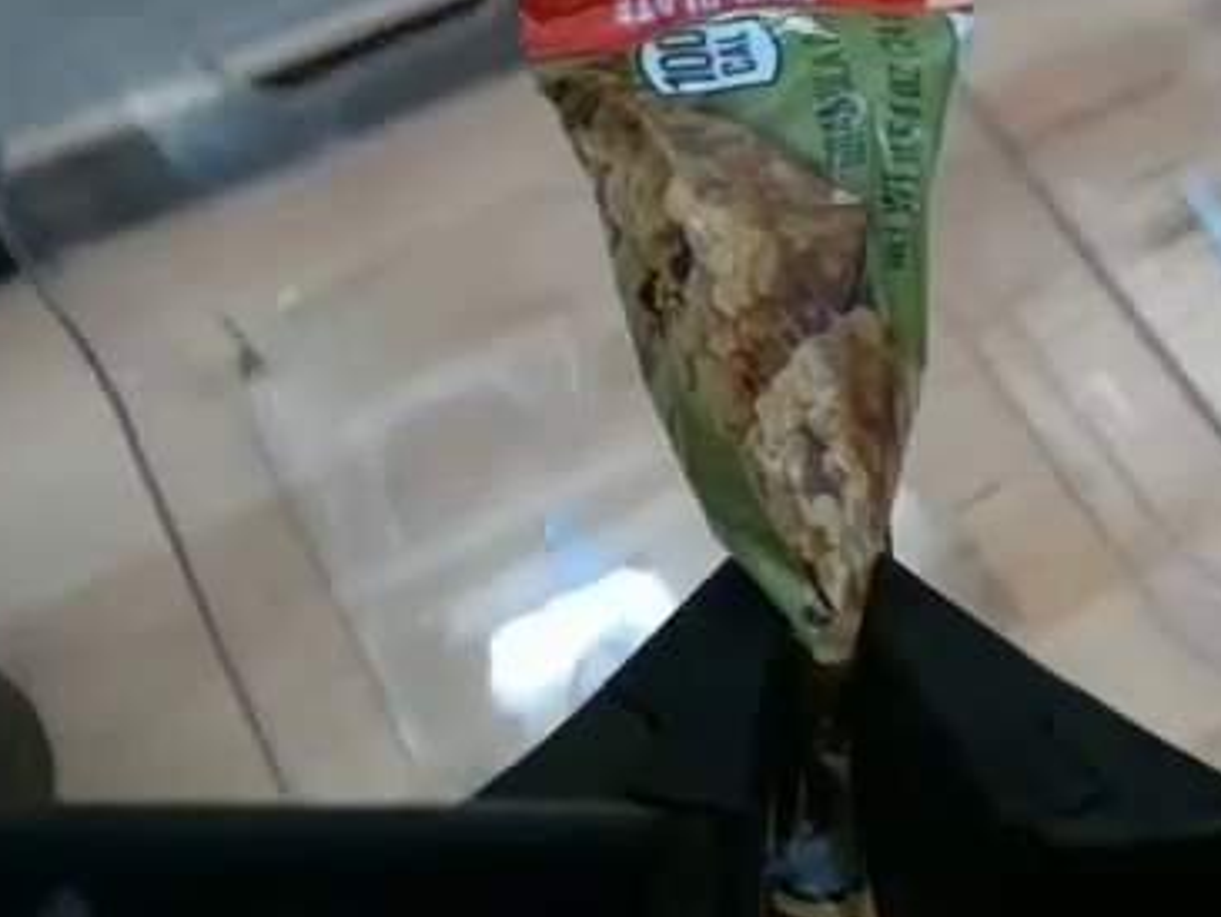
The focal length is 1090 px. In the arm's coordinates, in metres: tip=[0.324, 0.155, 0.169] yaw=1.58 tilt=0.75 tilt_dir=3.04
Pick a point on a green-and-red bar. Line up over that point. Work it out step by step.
Green-and-red bar: pixel (774, 272)
Spot straight below the gripper: (813, 605)
Error right in the picture ~ -0.007 m
Error up in the picture ~ 0.021 m
Picture right, in the arm's axes = (cos(yaw), sin(yaw)) = (cos(1.58), sin(1.58)) = (-0.009, 1.000)
Picture up, in the arm's axes = (-sin(yaw), cos(yaw)) = (-1.000, -0.009)
Move = error right * picture right + error up * picture up = -0.007 * (-0.009, 1.000) + 0.021 * (-1.000, -0.009) = (-0.021, -0.007) m
Target = tip + move = (0.324, 0.155) + (-0.021, -0.007) = (0.303, 0.148) m
Length of the move = sqrt((-0.021)**2 + (-0.007)**2) = 0.022 m
Lined up before the move (within 0.02 m)? 0.022 >= 0.02, so no
